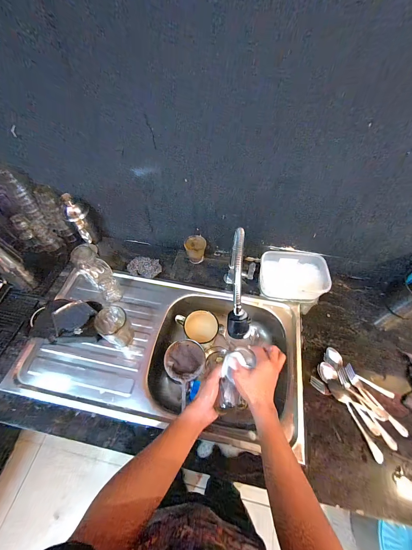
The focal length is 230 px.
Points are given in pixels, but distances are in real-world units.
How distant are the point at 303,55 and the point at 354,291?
2.161ft

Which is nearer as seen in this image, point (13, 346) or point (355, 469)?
point (355, 469)

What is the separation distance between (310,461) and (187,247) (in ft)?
2.10

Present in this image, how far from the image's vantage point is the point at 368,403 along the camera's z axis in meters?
0.57

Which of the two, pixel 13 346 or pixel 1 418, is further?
pixel 13 346

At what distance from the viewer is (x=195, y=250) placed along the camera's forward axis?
77.7 centimetres

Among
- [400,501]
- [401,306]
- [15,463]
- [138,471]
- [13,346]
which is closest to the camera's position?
[138,471]

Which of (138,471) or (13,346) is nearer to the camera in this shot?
(138,471)

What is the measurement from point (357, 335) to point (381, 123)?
0.55 m

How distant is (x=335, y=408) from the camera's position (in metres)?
0.57

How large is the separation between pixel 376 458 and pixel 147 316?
652mm

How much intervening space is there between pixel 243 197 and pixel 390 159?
0.37 meters

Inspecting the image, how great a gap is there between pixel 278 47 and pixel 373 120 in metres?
0.27

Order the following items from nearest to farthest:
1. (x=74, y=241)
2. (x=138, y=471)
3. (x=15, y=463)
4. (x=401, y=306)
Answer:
(x=138, y=471) < (x=401, y=306) < (x=74, y=241) < (x=15, y=463)

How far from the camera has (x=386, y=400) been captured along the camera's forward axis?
0.58 m

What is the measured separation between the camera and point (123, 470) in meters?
0.37

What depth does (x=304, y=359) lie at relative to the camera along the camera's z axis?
63.0 centimetres

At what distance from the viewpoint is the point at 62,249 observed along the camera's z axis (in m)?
0.81

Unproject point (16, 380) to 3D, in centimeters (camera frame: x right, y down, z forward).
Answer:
(-48.5, 27.1, 59.3)

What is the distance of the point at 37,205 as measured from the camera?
76.6 cm

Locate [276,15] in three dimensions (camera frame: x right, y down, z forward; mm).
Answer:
(149, -544, 486)

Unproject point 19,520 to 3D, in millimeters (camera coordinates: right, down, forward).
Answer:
(-886, 1164, 1101)

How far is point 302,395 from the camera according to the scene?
0.58m
